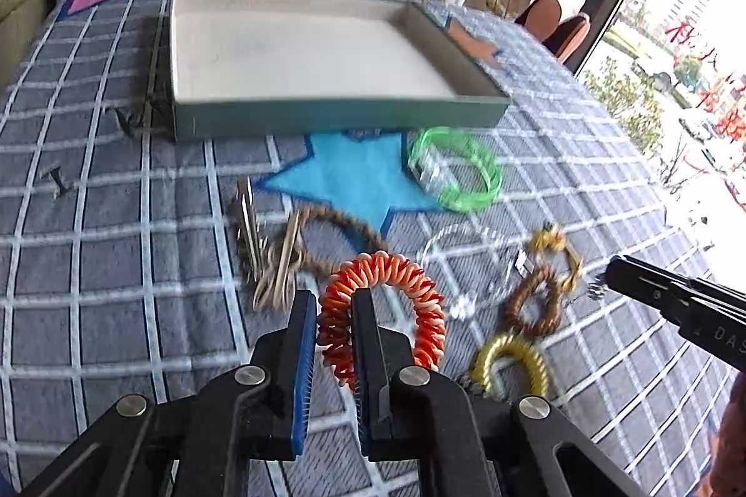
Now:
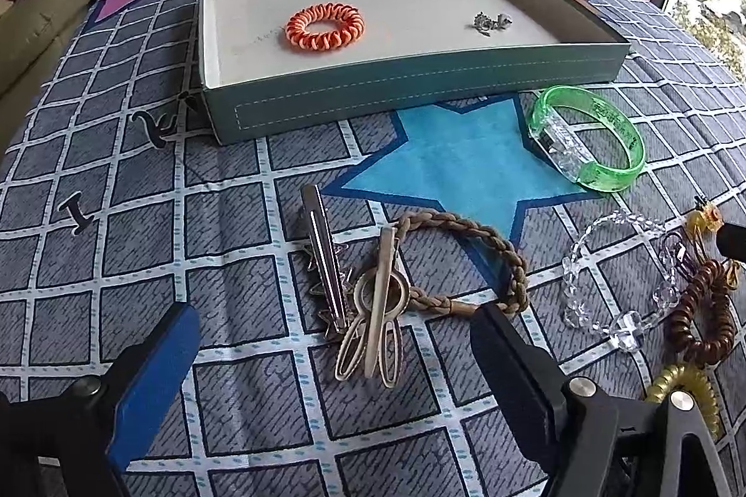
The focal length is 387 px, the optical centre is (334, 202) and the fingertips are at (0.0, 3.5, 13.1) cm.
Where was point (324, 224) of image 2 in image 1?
[251, 207]
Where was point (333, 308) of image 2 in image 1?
[253, 263]
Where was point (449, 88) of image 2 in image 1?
[352, 121]
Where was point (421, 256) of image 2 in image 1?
[315, 236]
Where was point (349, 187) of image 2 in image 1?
[269, 184]
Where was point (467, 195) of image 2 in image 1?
[352, 200]
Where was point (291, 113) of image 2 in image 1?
[232, 125]
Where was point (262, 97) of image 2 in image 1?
[214, 111]
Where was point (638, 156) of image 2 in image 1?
[495, 188]
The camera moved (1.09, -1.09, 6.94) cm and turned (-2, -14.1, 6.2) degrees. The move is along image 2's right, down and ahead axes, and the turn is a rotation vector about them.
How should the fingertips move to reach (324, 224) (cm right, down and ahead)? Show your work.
Same point in image 1: (251, 207)
Lens distortion: small
With the camera's turn undone = (251, 207) rotated by (2, 14.1, -6.2) degrees = (348, 197)
Parallax in y = 197 - 224 = -27 px
Pixels from centre = 197 - 202 = -5 px
Depth = (focal length * move down - pixels from centre * move ahead) / parallax = (387 * (-1.09) - (-5) * 6.94) / (-27) = (-421.83 - (-34.7)) / (-27) = -387.13 / (-27) = 14.3 cm
Right of the camera = (x - centre x) * depth / focal length = (324 - 334) * 14.3 / 387 = -0.4 cm
Down from the camera = (y - centre y) * depth / focal length = (224 - 202) * 14.3 / 387 = 0.8 cm
Offset = (right, down, depth) - fingertips = (-0.4, 0.8, 14.3) - (0.0, 3.5, 13.1) = (-0.4, -2.7, 1.2) cm
Is that point where the fingertips would close? no
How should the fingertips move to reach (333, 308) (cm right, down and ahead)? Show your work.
Same point in image 1: (253, 263)
Lens distortion: small
With the camera's turn undone = (253, 263) rotated by (2, 14.1, -6.2) degrees = (356, 251)
Parallax in y = 251 - 308 = -57 px
Pixels from centre = 251 - 202 = 49 px
Depth = (focal length * move down - pixels from centre * move ahead) / parallax = (387 * (-1.09) - 49 * 6.94) / (-57) = (-421.83 - 340.06) / (-57) = -761.89 / (-57) = 13.4 cm
Right of the camera = (x - centre x) * depth / focal length = (333 - 334) * 13.4 / 387 = 0.0 cm
Down from the camera = (y - centre y) * depth / focal length = (308 - 202) * 13.4 / 387 = 3.7 cm
Offset = (right, down, depth) - fingertips = (0.0, 3.7, 13.4) - (0.0, 3.5, 13.1) = (0.0, 0.2, 0.3) cm
Is that point where the fingertips would close? yes
